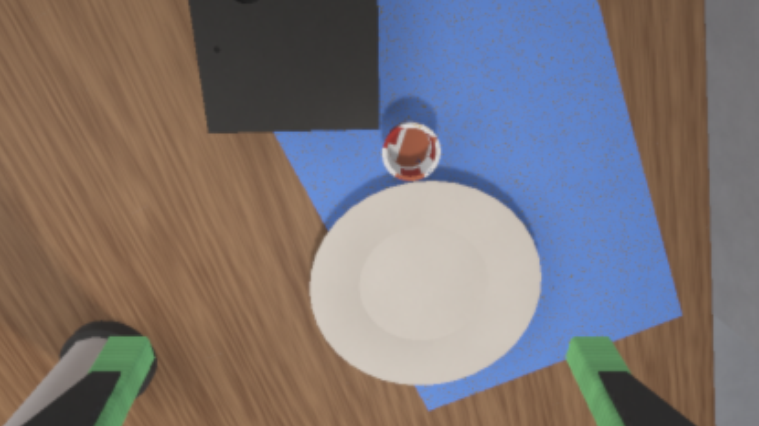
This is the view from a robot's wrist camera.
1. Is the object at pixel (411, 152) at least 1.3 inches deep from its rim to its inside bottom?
no
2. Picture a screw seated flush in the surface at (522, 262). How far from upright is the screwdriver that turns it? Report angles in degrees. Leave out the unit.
14
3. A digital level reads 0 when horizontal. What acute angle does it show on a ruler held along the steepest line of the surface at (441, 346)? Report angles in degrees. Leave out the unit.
19
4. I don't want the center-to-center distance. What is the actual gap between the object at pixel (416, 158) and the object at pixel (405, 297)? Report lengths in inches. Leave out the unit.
0.2
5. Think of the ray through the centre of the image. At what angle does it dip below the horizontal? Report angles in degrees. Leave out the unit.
70
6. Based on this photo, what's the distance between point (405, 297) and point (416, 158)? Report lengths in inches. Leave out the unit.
5.4
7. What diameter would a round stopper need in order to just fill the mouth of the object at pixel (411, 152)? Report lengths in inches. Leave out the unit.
1.6
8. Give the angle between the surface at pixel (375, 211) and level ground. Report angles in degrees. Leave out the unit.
14
